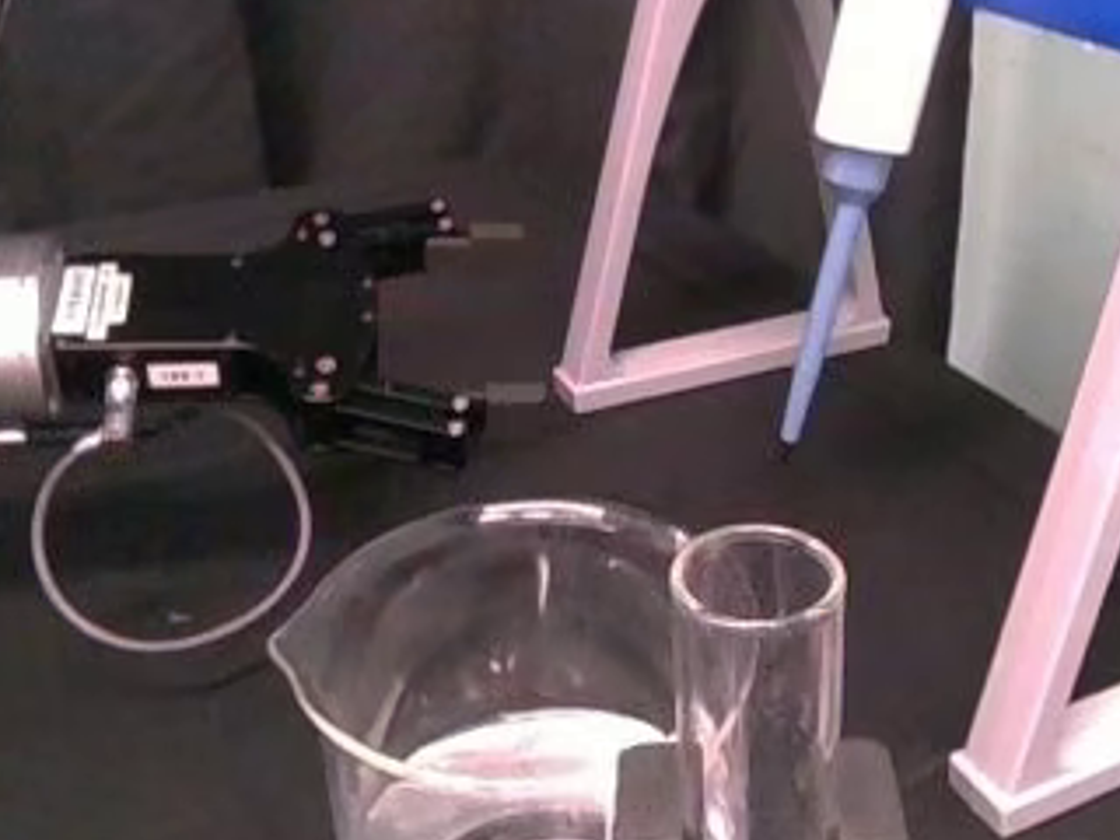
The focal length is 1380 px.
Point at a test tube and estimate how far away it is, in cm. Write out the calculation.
Location: (757, 586)
Opposite edges: (684, 796), (831, 796)
Apparent span = 831 - 684 = 147 px
Physical span: about 1.5 cm
Distance = focal length * physical span / apparent span = 1380 * 1.5 / 147 = 14.1 cm
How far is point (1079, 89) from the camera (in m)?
0.921
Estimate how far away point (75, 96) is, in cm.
79.6
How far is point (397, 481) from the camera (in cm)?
55.7
